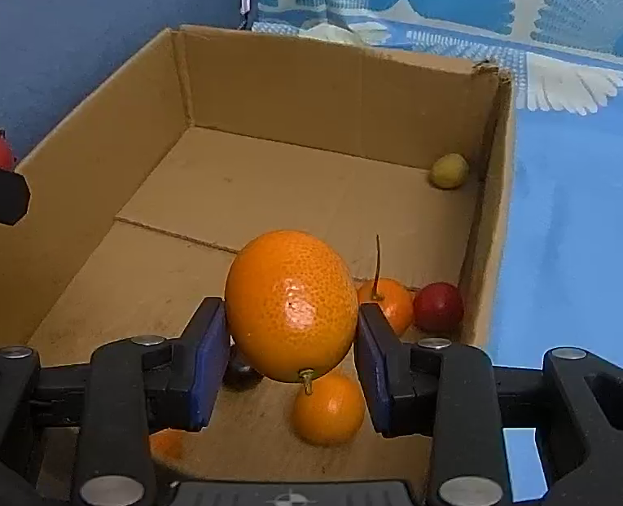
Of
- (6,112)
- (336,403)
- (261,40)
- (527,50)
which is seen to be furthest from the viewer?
(527,50)

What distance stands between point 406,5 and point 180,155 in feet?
1.157

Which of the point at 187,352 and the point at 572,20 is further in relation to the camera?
the point at 572,20

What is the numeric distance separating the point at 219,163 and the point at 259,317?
1.257ft

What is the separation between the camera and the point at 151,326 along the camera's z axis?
0.388 meters

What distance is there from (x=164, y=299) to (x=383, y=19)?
464 mm

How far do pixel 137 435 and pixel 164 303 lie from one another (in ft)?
1.111

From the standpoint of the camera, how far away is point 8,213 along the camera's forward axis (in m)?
0.160

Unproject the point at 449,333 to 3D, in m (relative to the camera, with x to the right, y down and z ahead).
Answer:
(0.085, 0.051, 0.370)

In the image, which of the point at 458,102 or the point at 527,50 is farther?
the point at 527,50

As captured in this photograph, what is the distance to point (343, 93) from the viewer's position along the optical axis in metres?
0.467

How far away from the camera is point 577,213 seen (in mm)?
480

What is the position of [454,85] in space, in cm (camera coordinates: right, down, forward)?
(10.6, -12.1, 42.8)

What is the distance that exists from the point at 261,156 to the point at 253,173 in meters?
0.023

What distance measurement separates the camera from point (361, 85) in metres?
0.457

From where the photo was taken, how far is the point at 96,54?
1.517 feet

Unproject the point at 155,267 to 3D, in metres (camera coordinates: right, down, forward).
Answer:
(-0.110, 0.012, 0.424)

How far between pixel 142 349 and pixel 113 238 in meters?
0.364

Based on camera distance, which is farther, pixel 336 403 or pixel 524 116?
pixel 524 116

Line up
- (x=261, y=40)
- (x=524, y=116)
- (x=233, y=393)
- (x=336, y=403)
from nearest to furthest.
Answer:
(x=336, y=403)
(x=233, y=393)
(x=261, y=40)
(x=524, y=116)

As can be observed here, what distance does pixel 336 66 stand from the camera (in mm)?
453

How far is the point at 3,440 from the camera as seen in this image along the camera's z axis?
0.069 metres

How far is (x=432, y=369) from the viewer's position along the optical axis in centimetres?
10.3
